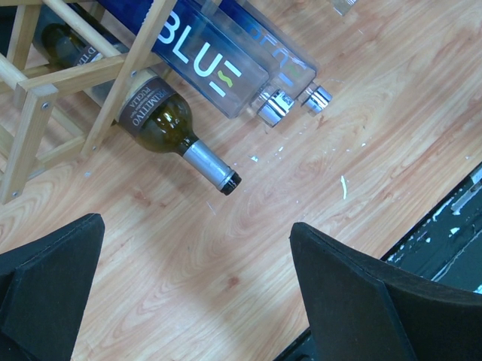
Relative to the gripper, the silver cap at (276, 107) is on the right.
The forward distance from the fingertips along the gripper's axis to the wine rack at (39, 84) is 0.106 m.
Along where the gripper points, the separation between its tips and the dark green wine bottle is 0.195 m.
Relative to my fingers, the dark green wine bottle is on my left.
The approach depth from the fingertips to the silver cap at (276, 107) is about 0.174 m.
For the fingers to line up with the wine rack, the hand should shift 0.106 m left.
